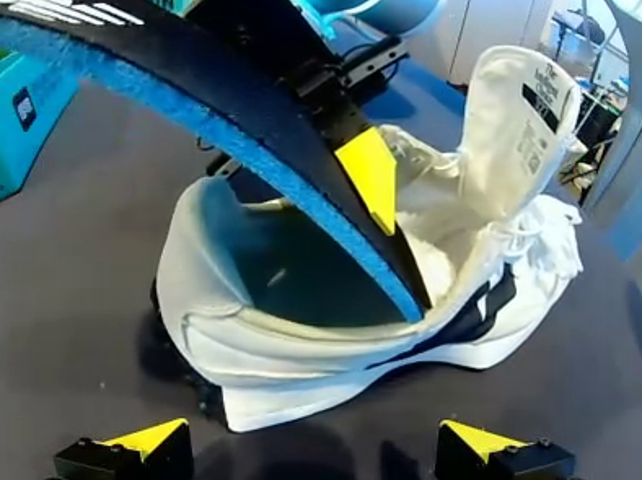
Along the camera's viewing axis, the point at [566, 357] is 20.0 centimetres out.
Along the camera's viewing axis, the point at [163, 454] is 7.7 centimetres out.
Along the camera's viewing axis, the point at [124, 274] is 22.6 centimetres out.
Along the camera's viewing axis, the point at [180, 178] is 30.4 centimetres out.
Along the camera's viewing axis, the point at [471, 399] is 17.9 centimetres out.
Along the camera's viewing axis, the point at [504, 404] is 17.7 centimetres out.
